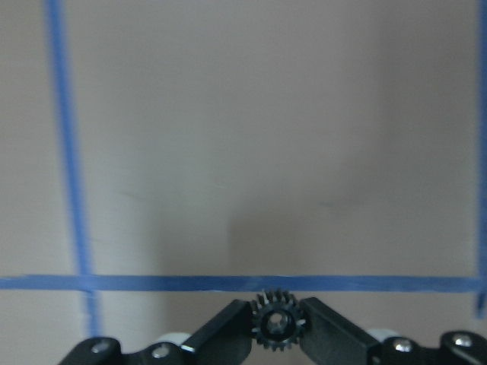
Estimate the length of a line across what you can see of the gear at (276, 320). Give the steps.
True span ≈ 1.9 cm
Opposite edges: (253, 321), (304, 319)
Span in the image = sqrt((304 - 253)^2 + (321 - 319)^2) = 51 px
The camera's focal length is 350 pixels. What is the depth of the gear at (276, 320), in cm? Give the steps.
Distance = focal length * true span / span in the image = 350 * 1.9 / 51 = 13.0 cm
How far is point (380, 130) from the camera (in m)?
0.193
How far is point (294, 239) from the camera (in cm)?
19.9
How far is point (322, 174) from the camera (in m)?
0.196
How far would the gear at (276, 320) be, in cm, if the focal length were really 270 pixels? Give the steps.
Distance = focal length * true span / span in the image = 270 * 1.9 / 51 = 10.1 cm
